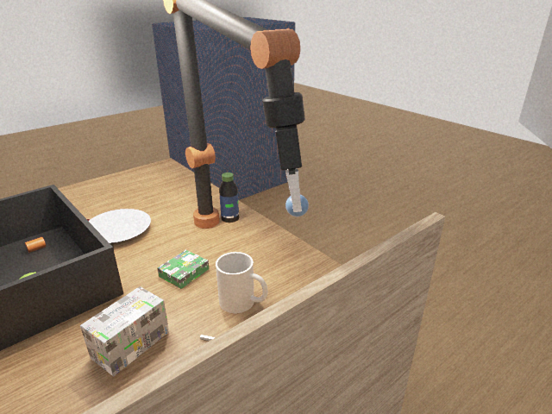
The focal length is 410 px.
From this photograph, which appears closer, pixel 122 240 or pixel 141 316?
pixel 141 316

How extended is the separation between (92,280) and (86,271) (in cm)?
2.7

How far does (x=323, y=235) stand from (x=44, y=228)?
1919 millimetres

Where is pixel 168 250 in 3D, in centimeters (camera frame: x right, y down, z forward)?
(-26.3, 10.7, 100.6)

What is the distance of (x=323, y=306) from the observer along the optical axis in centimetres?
56.2

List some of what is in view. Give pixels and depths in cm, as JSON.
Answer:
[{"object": "plate", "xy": [121, 224], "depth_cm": 110.5}, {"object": "bottle", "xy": [228, 198], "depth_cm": 108.5}, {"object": "box", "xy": [183, 268], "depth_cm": 90.0}]

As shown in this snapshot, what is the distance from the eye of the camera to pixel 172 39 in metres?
2.680

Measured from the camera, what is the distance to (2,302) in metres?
0.705

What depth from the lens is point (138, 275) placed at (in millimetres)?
921

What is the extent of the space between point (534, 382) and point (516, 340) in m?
0.238

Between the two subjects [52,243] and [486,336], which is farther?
[486,336]

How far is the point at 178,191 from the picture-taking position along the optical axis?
4.216 ft

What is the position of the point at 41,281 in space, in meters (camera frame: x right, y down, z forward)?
(-0.421, 0.134, 0.738)

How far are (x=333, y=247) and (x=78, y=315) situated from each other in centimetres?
197.5

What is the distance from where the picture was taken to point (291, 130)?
622 millimetres

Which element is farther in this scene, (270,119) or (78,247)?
(78,247)

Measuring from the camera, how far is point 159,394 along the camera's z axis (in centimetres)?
42.0

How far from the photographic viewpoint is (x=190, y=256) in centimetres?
94.0
